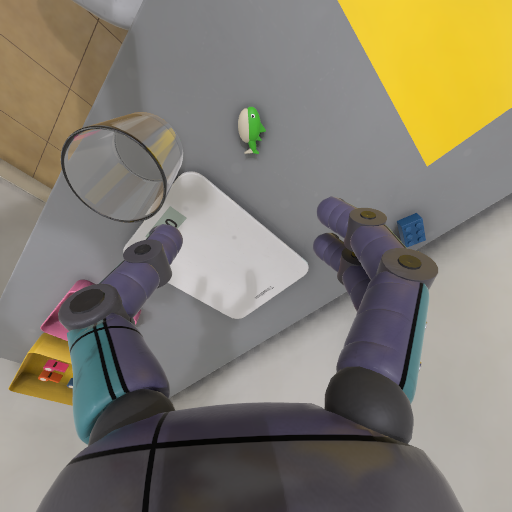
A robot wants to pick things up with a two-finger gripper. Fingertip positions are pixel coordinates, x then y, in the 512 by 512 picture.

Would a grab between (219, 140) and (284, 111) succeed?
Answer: Yes

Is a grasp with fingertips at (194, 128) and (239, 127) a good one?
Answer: No

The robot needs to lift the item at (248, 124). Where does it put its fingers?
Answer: [[230, 137], [275, 123]]

